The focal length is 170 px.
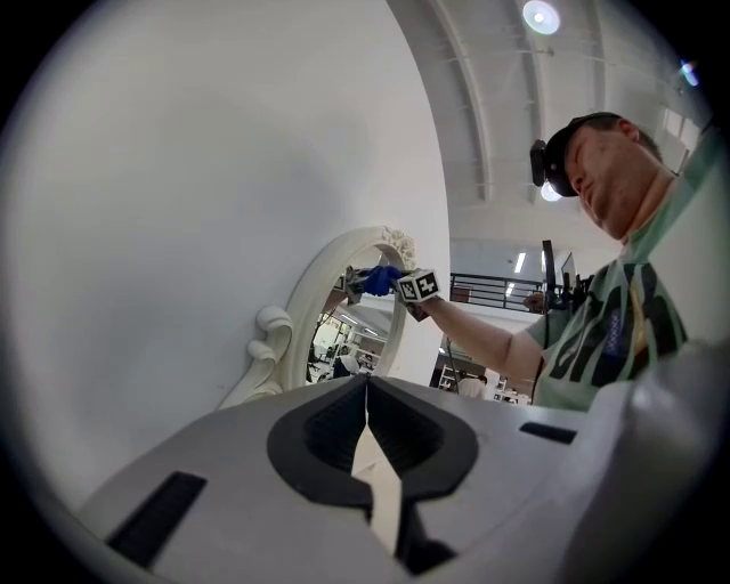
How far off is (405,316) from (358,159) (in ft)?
1.934

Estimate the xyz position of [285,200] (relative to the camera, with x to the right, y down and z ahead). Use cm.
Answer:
(-14.6, -17.3, 28.4)

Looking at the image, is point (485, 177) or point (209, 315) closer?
point (209, 315)

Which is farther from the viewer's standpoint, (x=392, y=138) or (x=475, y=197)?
(x=475, y=197)

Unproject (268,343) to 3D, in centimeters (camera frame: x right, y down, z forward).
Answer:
(-16.8, 9.1, 27.5)

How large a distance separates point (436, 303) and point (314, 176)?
0.442 m

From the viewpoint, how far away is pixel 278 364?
27.7cm

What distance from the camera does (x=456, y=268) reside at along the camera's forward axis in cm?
535.5

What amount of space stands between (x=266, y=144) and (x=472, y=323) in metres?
0.612

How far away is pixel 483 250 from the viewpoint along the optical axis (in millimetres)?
4665

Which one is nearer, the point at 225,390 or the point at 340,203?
the point at 225,390

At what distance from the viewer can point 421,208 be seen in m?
0.872

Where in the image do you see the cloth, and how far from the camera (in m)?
[380, 278], 0.551 m

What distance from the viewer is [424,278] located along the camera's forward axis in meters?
0.408

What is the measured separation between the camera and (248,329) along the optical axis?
260 millimetres

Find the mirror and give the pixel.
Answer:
[349, 332]

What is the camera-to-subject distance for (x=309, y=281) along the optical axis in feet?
1.059

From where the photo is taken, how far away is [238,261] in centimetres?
23.7

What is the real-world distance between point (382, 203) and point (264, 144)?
408mm
